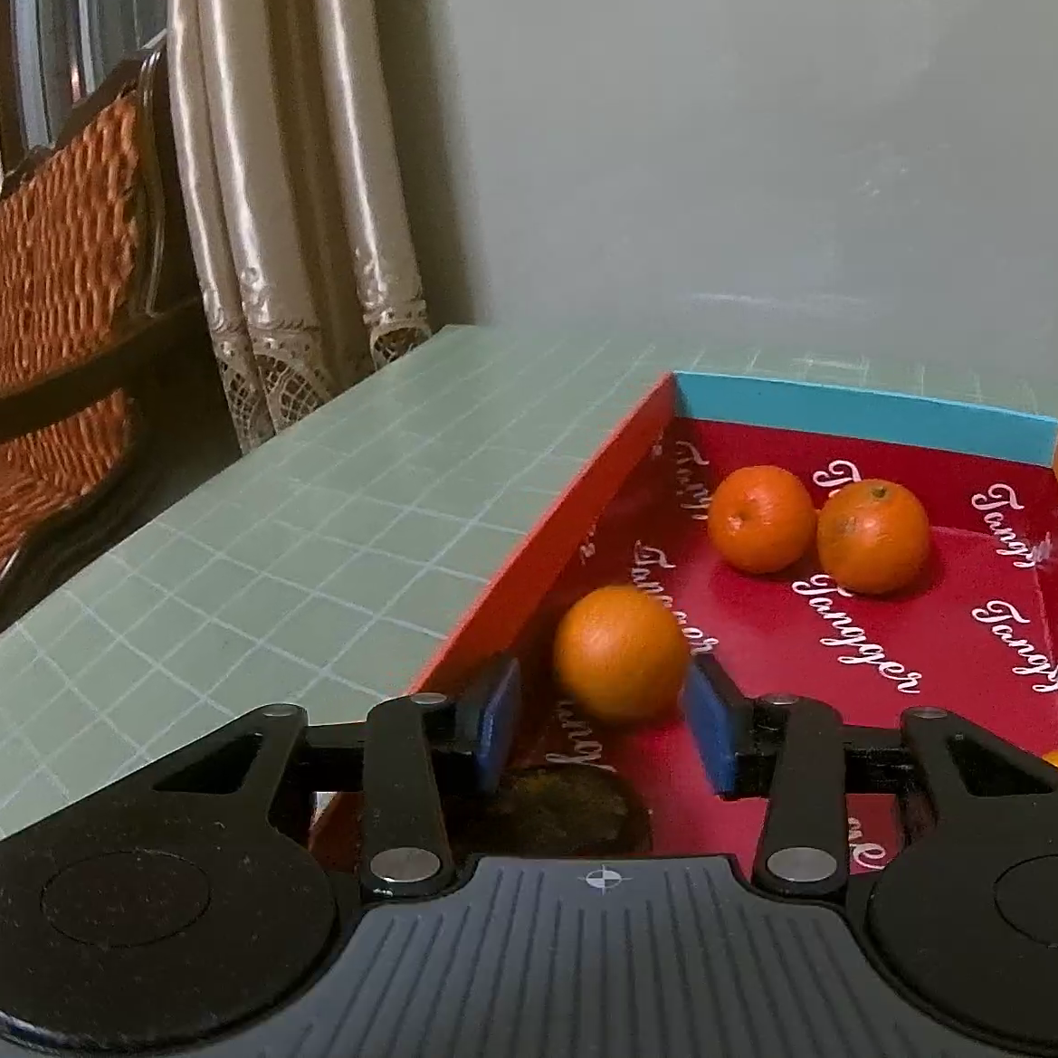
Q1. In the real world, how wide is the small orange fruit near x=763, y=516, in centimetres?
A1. 3.8 centimetres

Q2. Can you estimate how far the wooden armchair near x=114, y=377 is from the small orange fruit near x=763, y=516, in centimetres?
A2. 60.4 centimetres

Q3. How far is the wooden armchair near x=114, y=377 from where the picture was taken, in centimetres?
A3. 51.2 centimetres

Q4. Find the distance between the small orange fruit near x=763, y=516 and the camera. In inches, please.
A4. 9.0 inches

